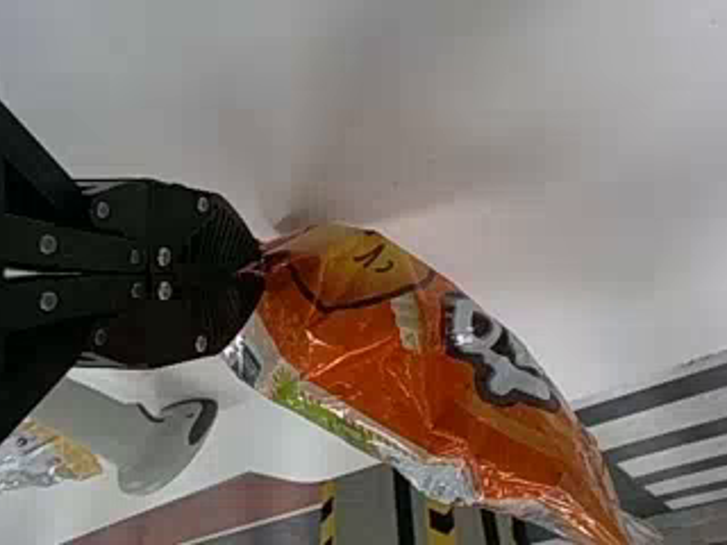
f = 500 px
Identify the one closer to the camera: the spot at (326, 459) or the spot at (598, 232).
the spot at (598, 232)

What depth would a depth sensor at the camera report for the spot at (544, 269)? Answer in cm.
34.3 cm

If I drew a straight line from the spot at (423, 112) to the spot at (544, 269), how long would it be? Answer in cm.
16.2 cm

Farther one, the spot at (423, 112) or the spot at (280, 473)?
the spot at (280, 473)

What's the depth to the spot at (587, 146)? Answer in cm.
25.8 cm

